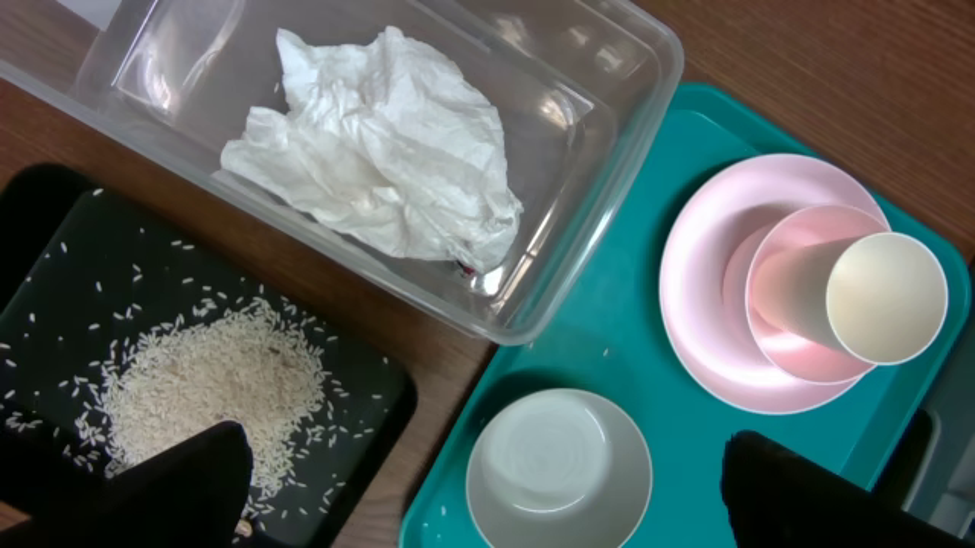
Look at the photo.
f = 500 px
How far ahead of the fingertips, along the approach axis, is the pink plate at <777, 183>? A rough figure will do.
28 cm in the pointing direction.

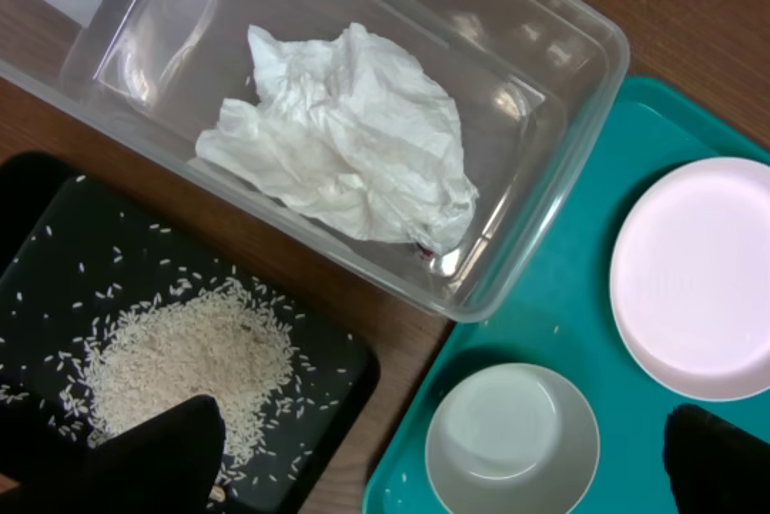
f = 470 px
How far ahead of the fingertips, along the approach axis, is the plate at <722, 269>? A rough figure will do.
26 cm in the pointing direction.

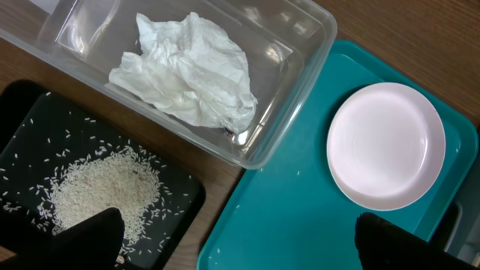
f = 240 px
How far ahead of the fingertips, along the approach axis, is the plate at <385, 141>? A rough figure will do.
26 cm in the pointing direction.

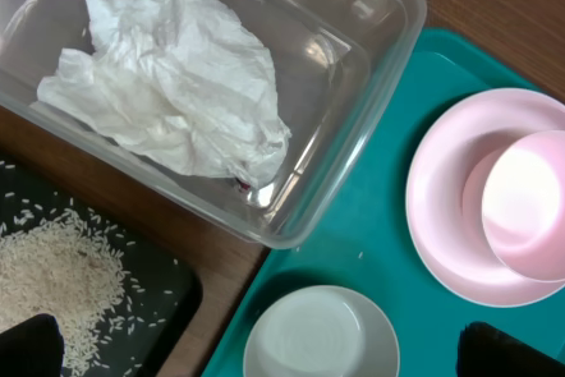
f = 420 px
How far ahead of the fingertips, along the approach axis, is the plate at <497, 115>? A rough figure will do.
28 cm in the pointing direction.

